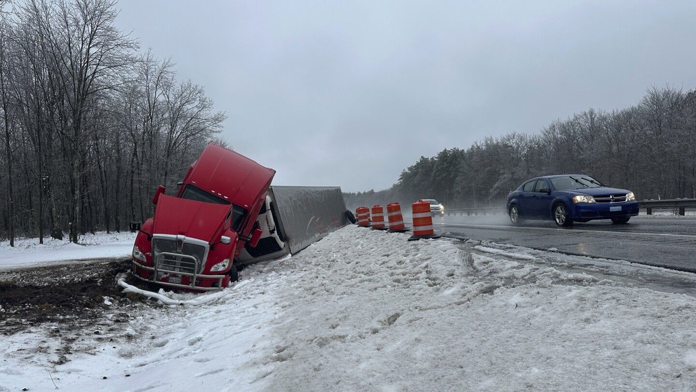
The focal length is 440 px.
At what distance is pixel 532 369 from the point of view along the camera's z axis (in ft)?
9.89

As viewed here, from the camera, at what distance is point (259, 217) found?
1138 cm

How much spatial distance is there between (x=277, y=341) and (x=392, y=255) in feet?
15.4

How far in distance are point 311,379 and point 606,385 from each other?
2.13 metres

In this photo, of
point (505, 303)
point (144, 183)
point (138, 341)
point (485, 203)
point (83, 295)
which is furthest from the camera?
point (485, 203)

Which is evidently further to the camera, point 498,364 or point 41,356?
point 41,356

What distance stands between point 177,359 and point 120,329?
1680 mm

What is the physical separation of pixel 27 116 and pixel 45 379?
78.7ft

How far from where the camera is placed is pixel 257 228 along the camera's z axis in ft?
35.8

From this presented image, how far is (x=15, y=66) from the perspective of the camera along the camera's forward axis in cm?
2280

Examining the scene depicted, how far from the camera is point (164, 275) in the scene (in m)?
8.30

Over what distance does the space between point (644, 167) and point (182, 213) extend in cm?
4929

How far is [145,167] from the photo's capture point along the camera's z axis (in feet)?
133

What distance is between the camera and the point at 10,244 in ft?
75.7

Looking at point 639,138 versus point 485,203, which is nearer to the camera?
point 639,138

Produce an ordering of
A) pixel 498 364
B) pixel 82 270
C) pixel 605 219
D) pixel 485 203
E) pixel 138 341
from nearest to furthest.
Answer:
pixel 498 364, pixel 138 341, pixel 82 270, pixel 605 219, pixel 485 203

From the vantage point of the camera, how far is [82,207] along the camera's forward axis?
104 feet

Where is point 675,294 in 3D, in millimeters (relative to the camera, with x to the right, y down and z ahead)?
(2850, 856, 3844)

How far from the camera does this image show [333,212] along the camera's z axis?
21.0 meters

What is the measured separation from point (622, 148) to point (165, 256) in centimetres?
5205

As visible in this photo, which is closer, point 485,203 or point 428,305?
point 428,305

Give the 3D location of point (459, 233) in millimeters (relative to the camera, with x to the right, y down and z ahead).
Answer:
(3485, 1167, 13758)

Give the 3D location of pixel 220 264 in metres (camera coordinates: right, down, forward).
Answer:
(-2.50, 1.34, 8.64)
